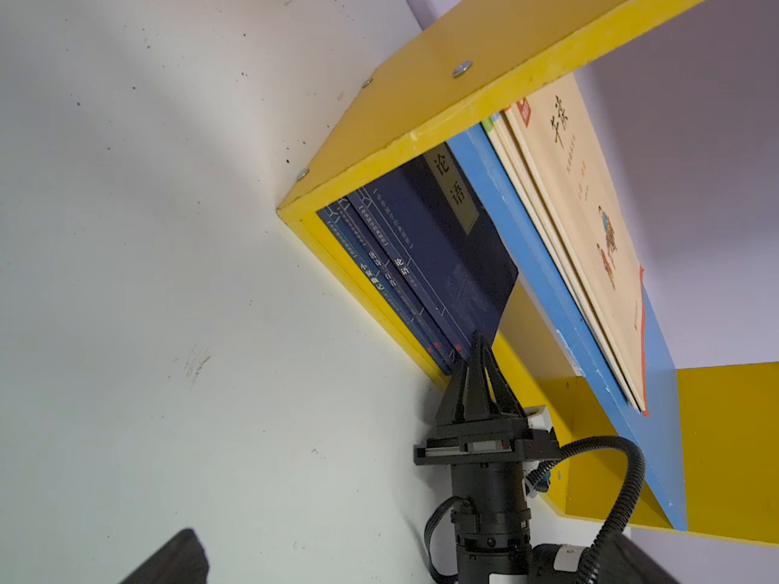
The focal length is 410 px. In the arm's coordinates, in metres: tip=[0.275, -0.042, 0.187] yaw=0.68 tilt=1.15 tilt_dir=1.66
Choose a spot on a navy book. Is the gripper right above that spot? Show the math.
Navy book: at (421, 210)
Where the gripper would land: (132, 523)
Gap right in the image ~ 0.146 m
Gap up in the image ~ 0.214 m
Image right, in the arm's axes = (cos(yaw), sin(yaw)) = (cos(0.68), sin(0.68)) = (0.778, 0.629)
Image up, in the arm's axes = (-sin(yaw), cos(yaw)) = (-0.629, 0.778)
Move = gap right * image right + gap up * image up = 0.146 * (0.778, 0.629) + 0.214 * (-0.629, 0.778) = (-0.021, 0.258) m
Goal = tip + move = (0.275, -0.042) + (-0.021, 0.258) = (0.254, 0.216) m
Distance to move = sqrt((-0.021)**2 + 0.258**2) = 0.259 m
Lined up (within 0.02 m)? 0.259 >= 0.02, so no
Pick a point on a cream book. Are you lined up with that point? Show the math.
Cream book: at (550, 124)
Where the gripper would land: (132, 523)
Gap right in the image ~ 0.124 m
Gap up in the image ~ 0.209 m
Image right, in the arm's axes = (cos(yaw), sin(yaw)) = (cos(0.68), sin(0.68)) = (0.778, 0.629)
Image up, in the arm's axes = (-sin(yaw), cos(yaw)) = (-0.629, 0.778)
Move = gap right * image right + gap up * image up = 0.124 * (0.778, 0.629) + 0.209 * (-0.629, 0.778) = (-0.035, 0.241) m
Goal = tip + move = (0.275, -0.042) + (-0.035, 0.241) = (0.240, 0.199) m
Distance to move = sqrt((-0.035)**2 + 0.241**2) = 0.244 m
Lined up (within 0.02 m)? 0.244 >= 0.02, so no
